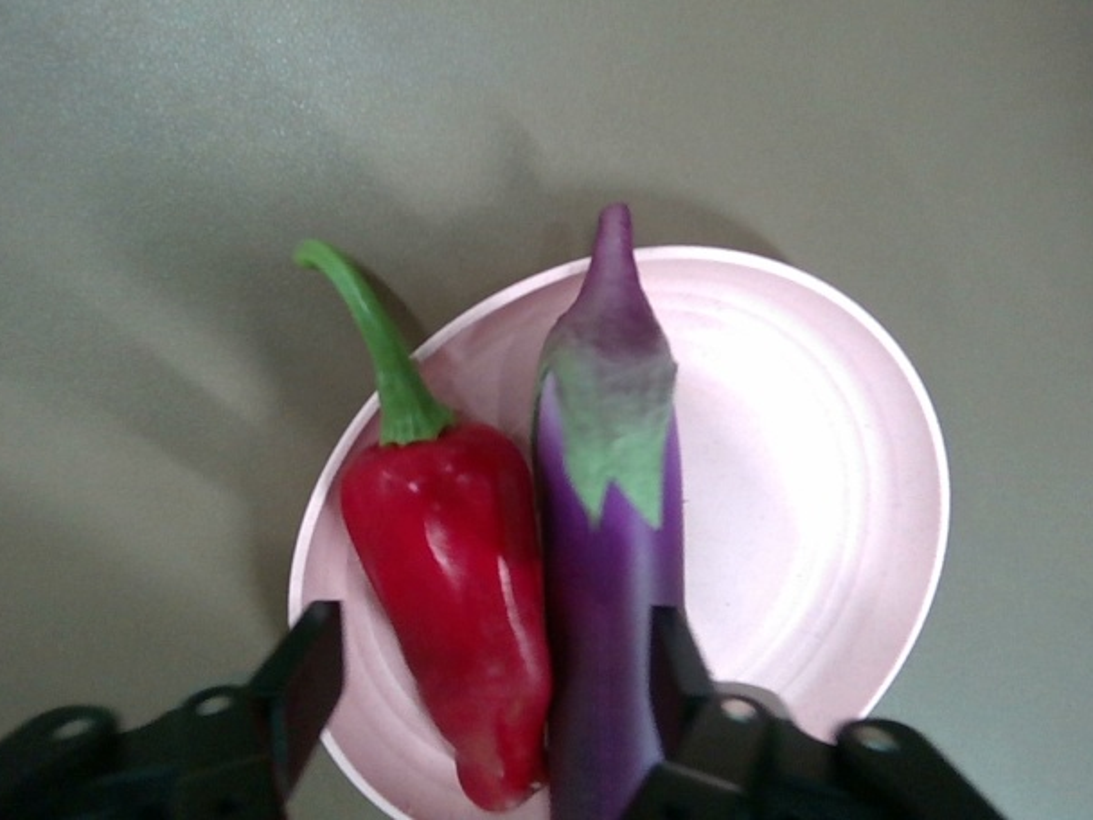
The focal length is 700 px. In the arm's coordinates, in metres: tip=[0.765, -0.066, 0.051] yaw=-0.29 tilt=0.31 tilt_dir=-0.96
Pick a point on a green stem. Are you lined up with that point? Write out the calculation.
Green stem: at (416, 416)
Spot straight below the gripper: (493, 652)
Error right in the picture ≈ -0.013 m
Error up in the picture ≈ 0.059 m
Picture right, in the arm's axes = (cos(yaw), sin(yaw)) = (cos(-0.29), sin(-0.29)) = (0.958, -0.286)
Picture up, in the arm's axes = (-sin(yaw), cos(yaw)) = (0.286, 0.958)
Move = error right × picture right + error up × picture up = -0.013 × (0.958, -0.286) + 0.059 × (0.286, 0.958) = (0.004, 0.060) m
New position = tip + move = (0.765, -0.066) + (0.004, 0.060) = (0.769, -0.006) m
Distance to move = √(0.004² + 0.060²) = 0.060 m
Lined up (within 0.02 m)? 0.060 ≥ 0.02, so no
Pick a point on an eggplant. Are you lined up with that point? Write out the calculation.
Eggplant: at (608, 461)
Spot straight below the gripper: (493, 652)
Error right in the picture ≈ 0.027 m
Error up in the picture ≈ 0.048 m
Picture right, in the arm's axes = (cos(yaw), sin(yaw)) = (cos(-0.29), sin(-0.29)) = (0.958, -0.286)
Picture up, in the arm's axes = (-sin(yaw), cos(yaw)) = (0.286, 0.958)
Move = error right × picture right + error up × picture up = 0.027 × (0.958, -0.286) + 0.048 × (0.286, 0.958) = (0.040, 0.038) m
New position = tip + move = (0.765, -0.066) + (0.040, 0.038) = (0.805, -0.028) m
Distance to move = √(0.040² + 0.038²) = 0.055 m
Lined up (within 0.02 m)? 0.055 ≥ 0.02, so no
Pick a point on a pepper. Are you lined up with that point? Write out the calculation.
Pepper: at (435, 500)
Spot straight below the gripper: (493, 652)
Error right in the picture ≈ -0.011 m
Error up in the picture ≈ 0.041 m
Picture right, in the arm's axes = (cos(yaw), sin(yaw)) = (cos(-0.29), sin(-0.29)) = (0.958, -0.286)
Picture up, in the arm's axes = (-sin(yaw), cos(yaw)) = (0.286, 0.958)
Move = error right × picture right + error up × picture up = -0.011 × (0.958, -0.286) + 0.041 × (0.286, 0.958) = (0.001, 0.042) m
New position = tip + move = (0.765, -0.066) + (0.001, 0.042) = (0.766, -0.024) m
Distance to move = √(0.001² + 0.042²) = 0.042 m
Lined up (within 0.02 m)? 0.042 ≥ 0.02, so no
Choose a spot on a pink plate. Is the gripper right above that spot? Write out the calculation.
Pink plate: at (811, 437)
Spot straight below the gripper: (493, 652)
Error right in the picture ≈ 0.114 m
Error up in the picture ≈ 0.029 m
Picture right, in the arm's axes = (cos(yaw), sin(yaw)) = (cos(-0.29), sin(-0.29)) = (0.958, -0.286)
Picture up, in the arm's axes = (-sin(yaw), cos(yaw)) = (0.286, 0.958)
Move = error right × picture right + error up × picture up = 0.114 × (0.958, -0.286) + 0.029 × (0.286, 0.958) = (0.118, -0.005) m
New position = tip + move = (0.765, -0.066) + (0.118, -0.005) = (0.883, -0.071) m
Distance to move = √(0.118² + (-0.005)²) = 0.118 m
Lined up (within 0.02 m)? 0.118 ≥ 0.02, so no
